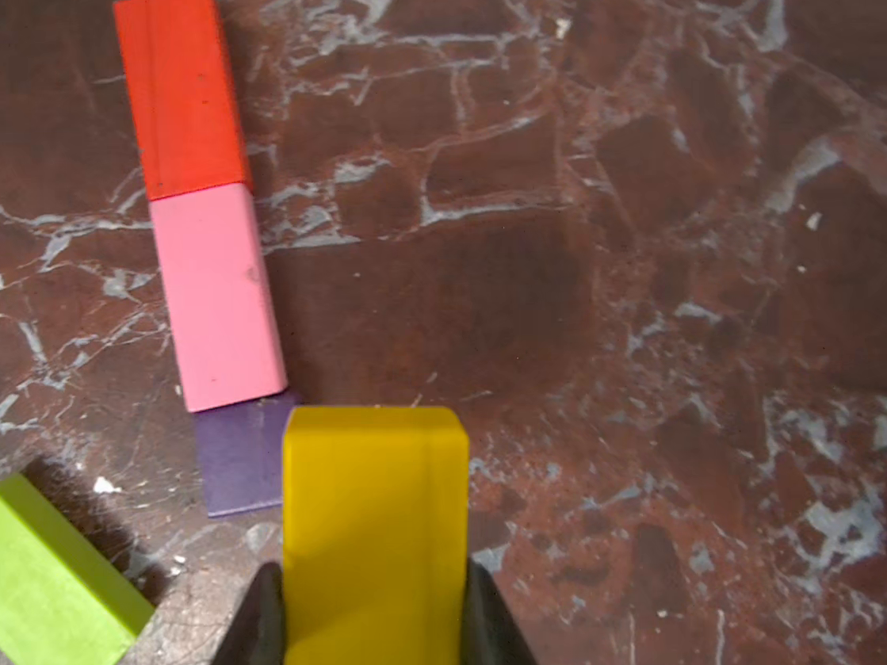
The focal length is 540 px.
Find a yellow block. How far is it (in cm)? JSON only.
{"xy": [378, 464], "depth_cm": 8.4}
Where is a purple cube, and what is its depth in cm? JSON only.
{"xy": [240, 431], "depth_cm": 15.8}
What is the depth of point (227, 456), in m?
0.157
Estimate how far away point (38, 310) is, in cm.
17.3
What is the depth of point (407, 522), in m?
0.084
